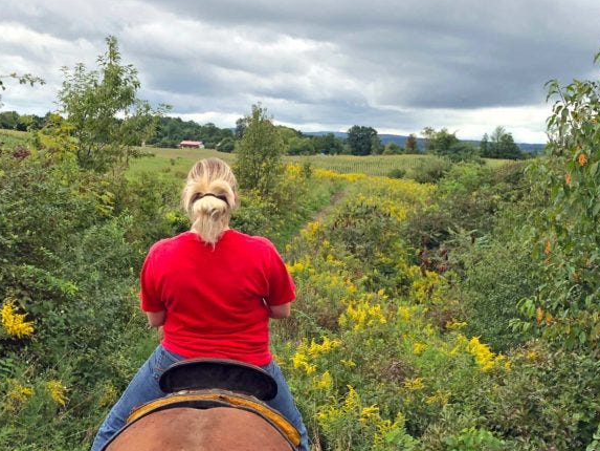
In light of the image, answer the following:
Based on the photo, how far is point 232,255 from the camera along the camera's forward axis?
3.73 meters

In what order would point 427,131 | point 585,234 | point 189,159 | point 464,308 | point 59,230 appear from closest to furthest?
point 585,234
point 59,230
point 464,308
point 189,159
point 427,131

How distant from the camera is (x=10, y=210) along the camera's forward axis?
25.1 ft

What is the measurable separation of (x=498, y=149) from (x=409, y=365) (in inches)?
2608

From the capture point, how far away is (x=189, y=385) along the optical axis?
132 inches

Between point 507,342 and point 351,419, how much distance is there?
396cm

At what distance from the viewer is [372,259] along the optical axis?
1591 centimetres

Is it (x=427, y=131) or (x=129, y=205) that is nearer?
(x=129, y=205)

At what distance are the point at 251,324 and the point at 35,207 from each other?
16.5 feet

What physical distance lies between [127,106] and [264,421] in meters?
13.1

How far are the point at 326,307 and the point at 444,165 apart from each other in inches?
1275

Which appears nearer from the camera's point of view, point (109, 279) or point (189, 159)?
point (109, 279)

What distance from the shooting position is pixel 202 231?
11.8ft

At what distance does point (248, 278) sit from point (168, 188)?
578 inches

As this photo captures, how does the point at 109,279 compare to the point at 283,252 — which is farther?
the point at 283,252

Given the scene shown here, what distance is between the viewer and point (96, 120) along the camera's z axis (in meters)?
14.8

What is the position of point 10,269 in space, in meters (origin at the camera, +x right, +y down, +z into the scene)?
(-3.05, 0.46, 7.08)

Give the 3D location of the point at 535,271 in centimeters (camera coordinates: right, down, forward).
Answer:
(317, 61, 866)

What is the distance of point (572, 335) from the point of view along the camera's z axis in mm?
5531

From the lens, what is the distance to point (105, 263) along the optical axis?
881 centimetres

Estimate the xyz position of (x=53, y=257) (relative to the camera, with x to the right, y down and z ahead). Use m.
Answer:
(-2.81, 0.36, 7.64)

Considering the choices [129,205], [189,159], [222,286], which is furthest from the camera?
[189,159]

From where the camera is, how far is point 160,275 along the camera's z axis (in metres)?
3.77
